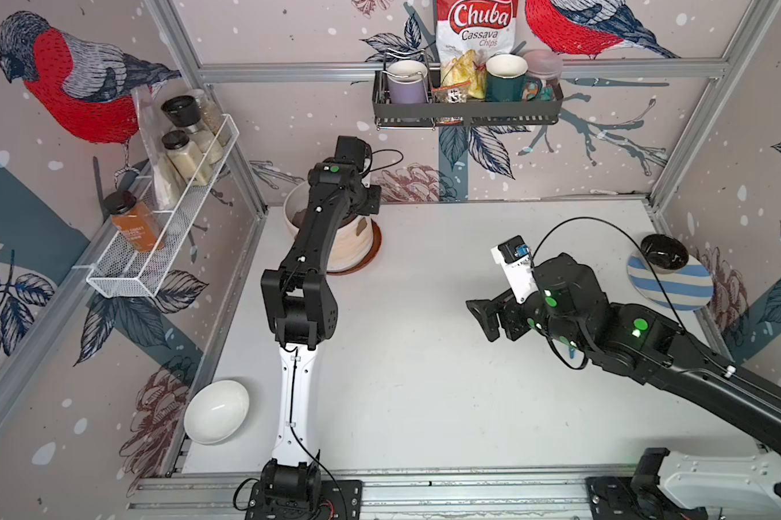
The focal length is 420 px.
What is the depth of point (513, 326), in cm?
61.6
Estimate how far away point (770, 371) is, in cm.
86.2
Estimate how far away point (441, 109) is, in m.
0.883
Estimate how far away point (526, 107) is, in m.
0.880
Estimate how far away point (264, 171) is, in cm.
118.9
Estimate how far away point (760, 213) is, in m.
0.884
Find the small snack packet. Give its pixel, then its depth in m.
(456, 94), 0.860 m
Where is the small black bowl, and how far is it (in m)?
(665, 251), 1.069 m
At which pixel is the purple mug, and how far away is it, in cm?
(407, 80), 81.4 cm
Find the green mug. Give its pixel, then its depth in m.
(506, 75), 0.811 m
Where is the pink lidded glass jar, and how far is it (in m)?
(544, 66), 0.861 m
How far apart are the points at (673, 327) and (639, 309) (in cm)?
4.0
